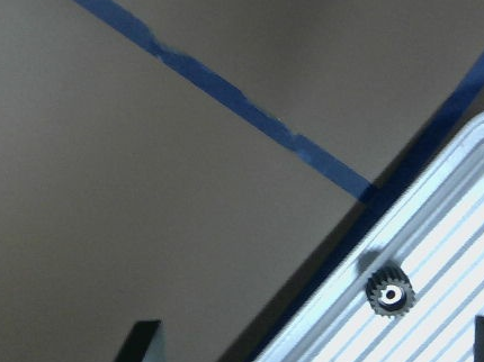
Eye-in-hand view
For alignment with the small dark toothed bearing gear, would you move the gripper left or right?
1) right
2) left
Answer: 1) right
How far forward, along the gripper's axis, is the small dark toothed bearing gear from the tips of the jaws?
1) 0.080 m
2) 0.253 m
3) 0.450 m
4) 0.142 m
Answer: 1) 0.080 m
